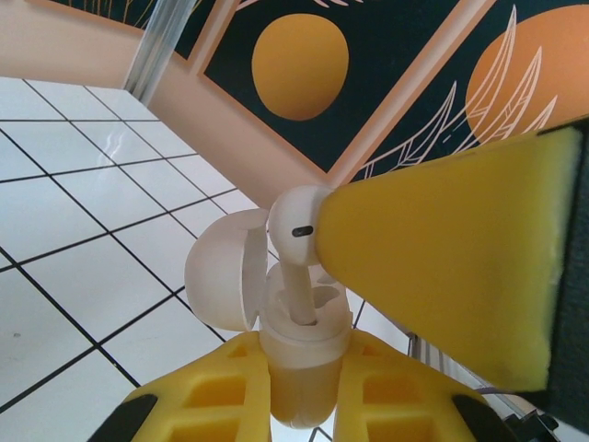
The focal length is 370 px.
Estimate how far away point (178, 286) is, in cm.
39.9
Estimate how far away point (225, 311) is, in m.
0.075
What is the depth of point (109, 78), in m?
0.676
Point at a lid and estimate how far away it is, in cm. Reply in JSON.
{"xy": [225, 266], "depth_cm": 7.3}
